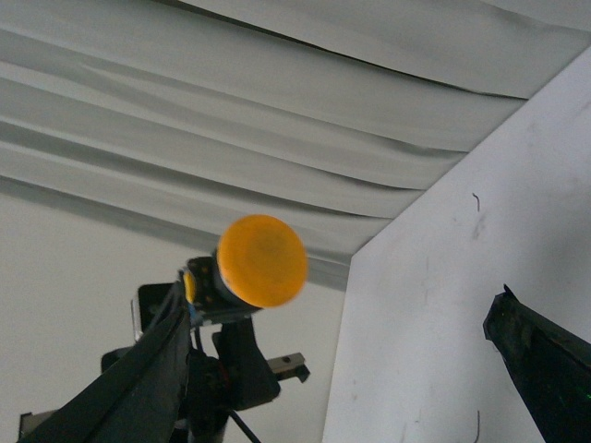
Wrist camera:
### Before grasping the round yellow cap, should you move the gripper right?
No.

### Estimate how much forward motion is left before the fingertips draw level with the round yellow cap. Reply in plain English.
The remaining forward travel before the fingers are even with the round yellow cap is 50 millimetres.

